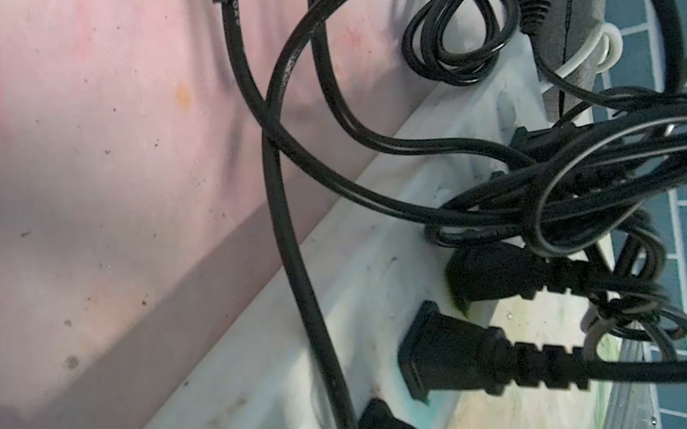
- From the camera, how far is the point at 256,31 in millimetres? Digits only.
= 142
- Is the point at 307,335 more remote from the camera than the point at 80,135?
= Yes
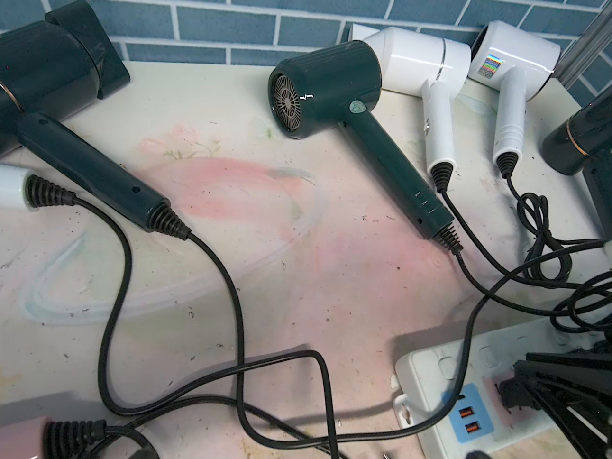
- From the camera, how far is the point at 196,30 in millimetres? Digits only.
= 408
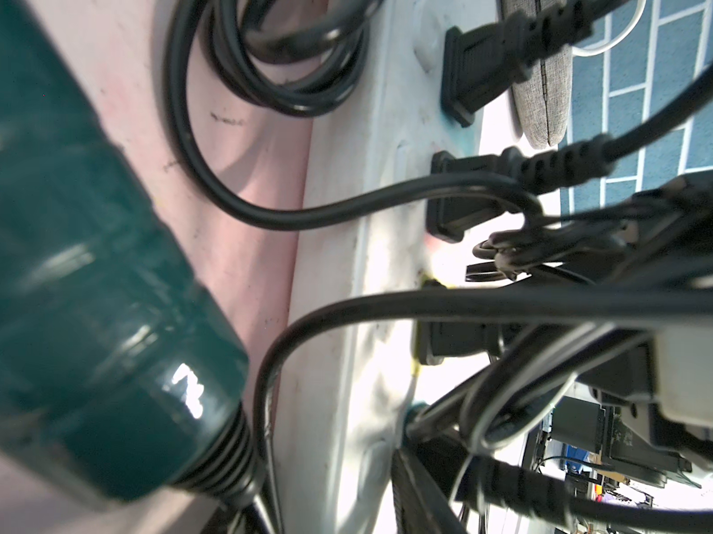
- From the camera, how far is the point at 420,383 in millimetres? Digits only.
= 107
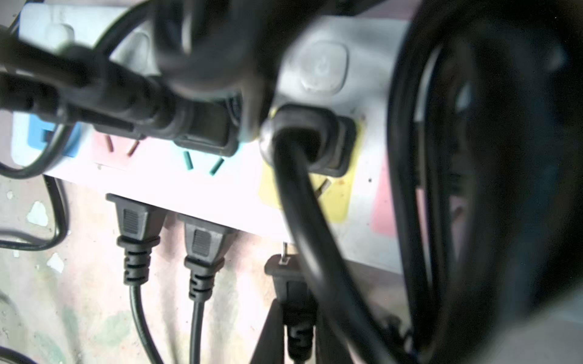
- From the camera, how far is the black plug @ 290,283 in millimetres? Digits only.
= 83
